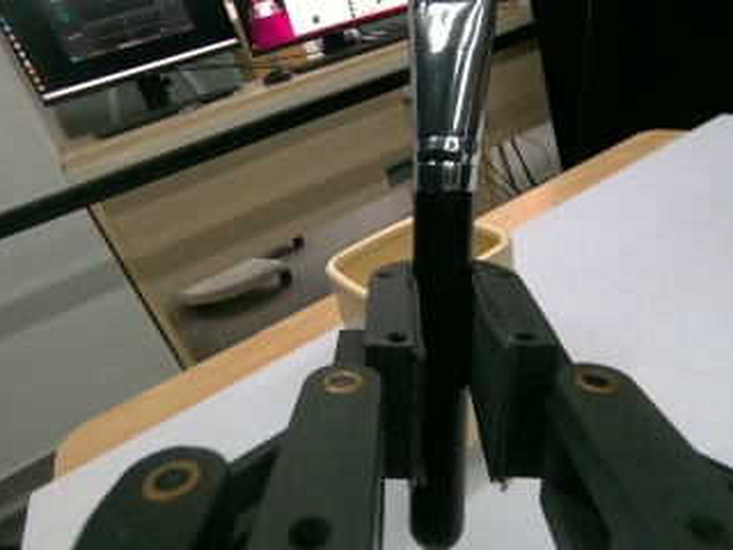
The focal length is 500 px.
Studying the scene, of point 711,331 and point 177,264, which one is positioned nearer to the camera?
point 711,331

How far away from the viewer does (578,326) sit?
337 mm

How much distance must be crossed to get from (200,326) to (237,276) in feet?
0.780

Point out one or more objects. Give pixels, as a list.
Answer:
- silver ferrule (452,104)

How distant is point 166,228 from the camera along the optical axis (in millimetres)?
1363

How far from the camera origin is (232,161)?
138.1cm

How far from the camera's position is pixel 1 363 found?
1258 mm

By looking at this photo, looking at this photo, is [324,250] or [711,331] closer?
[711,331]

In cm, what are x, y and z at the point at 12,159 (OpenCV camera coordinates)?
(-79.0, -25.9, 114.2)

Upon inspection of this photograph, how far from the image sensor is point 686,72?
137.1 cm

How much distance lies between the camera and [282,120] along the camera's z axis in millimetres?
1091

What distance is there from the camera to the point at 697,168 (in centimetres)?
48.8

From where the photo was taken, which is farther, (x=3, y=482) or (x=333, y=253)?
(x=333, y=253)

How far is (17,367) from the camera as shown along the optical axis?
1.278 m

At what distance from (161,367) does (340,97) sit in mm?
913

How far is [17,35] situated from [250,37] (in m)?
0.648

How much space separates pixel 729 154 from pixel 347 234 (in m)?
1.894

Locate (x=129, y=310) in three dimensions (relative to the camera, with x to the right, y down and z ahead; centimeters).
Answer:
(-63.3, 9.5, 136.0)
